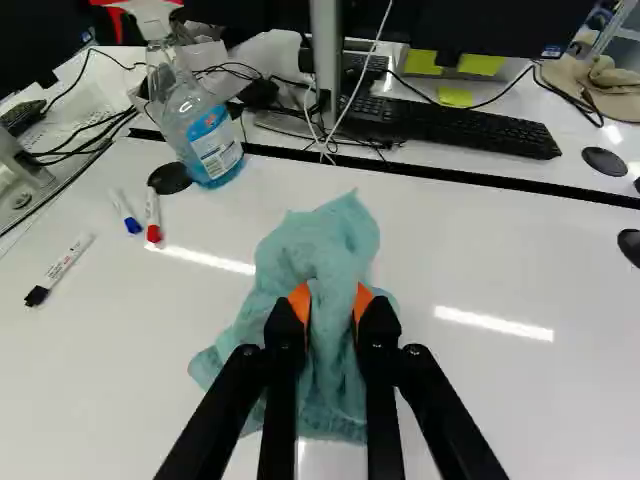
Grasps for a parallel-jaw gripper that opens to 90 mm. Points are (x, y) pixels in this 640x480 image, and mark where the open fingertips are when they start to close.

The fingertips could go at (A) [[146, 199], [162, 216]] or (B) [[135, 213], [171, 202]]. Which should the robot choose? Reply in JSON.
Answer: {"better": "B", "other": "slips"}

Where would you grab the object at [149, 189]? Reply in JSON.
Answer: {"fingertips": [[143, 218], [165, 212]]}

